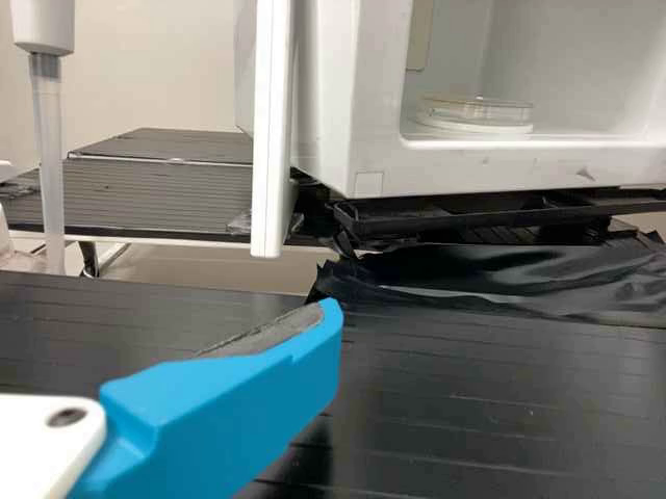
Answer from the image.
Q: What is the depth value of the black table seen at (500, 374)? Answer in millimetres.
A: It's about 212 mm away.
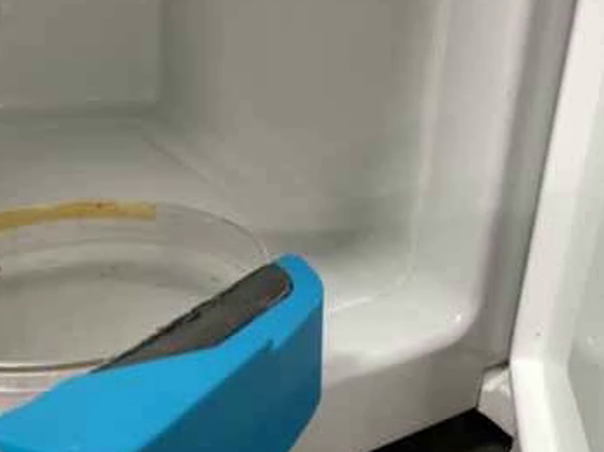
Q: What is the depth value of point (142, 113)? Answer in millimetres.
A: It's about 434 mm away.
